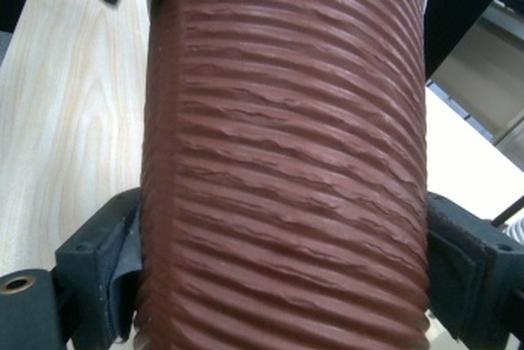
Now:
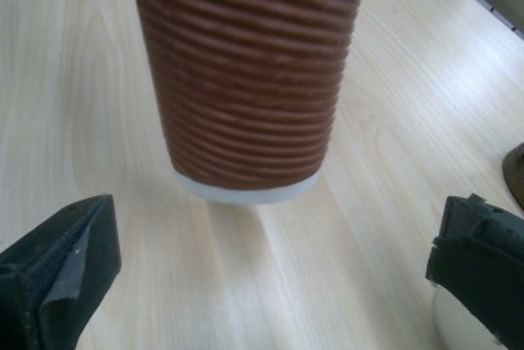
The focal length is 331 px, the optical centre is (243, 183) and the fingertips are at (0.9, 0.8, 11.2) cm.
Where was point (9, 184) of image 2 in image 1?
out of view
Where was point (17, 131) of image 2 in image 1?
[7, 185]
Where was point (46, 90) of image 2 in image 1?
[41, 148]
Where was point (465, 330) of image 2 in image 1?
out of view
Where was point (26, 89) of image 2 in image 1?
[22, 145]
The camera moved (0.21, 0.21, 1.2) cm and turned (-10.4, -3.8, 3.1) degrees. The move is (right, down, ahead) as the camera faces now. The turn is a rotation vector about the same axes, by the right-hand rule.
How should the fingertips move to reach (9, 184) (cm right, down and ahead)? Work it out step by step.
Match in image 1: out of view, so can't triangulate
Depth by eye: about 15.5 cm
Right of the camera = (x - centre x) * depth / focal length = (9 - 243) * 15.5 / 331 = -11.0 cm
Down from the camera = (y - centre y) * depth / focal length = (184 - 183) * 15.5 / 331 = 0.0 cm
Offset = (right, down, depth) - fingertips = (-11.0, 0.0, 15.5) - (0.9, 0.8, 11.2) = (-11.9, -0.8, 4.3) cm
Would the fingertips close on that exact spot? no
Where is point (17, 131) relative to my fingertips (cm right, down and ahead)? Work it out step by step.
Match in image 1: (7, 185)
Lens distortion: small
Corrected for the turn = (7, 185) rotated by (10.4, 3.8, -3.1) degrees = (35, 137)
Disparity in x = 35 - 17 = 18 px
Pixels from centre = 35 - 243 = -208 px
Depth = (focal length * move right - pixels from centre * move ahead) / disparity = (331 * 0.21 - (-208) * 1.2) / 18 = (69.51 - (-249.6)) / 18 = 319.11 / 18 = 17.7 cm
Right of the camera = (x - centre x) * depth / focal length = (17 - 243) * 17.7 / 331 = -12.1 cm
Down from the camera = (y - centre y) * depth / focal length = (131 - 183) * 17.7 / 331 = -2.8 cm
Offset = (right, down, depth) - fingertips = (-12.1, -2.8, 17.7) - (0.9, 0.8, 11.2) = (-13.0, -3.6, 6.5) cm
Would the fingertips close on that exact spot? no
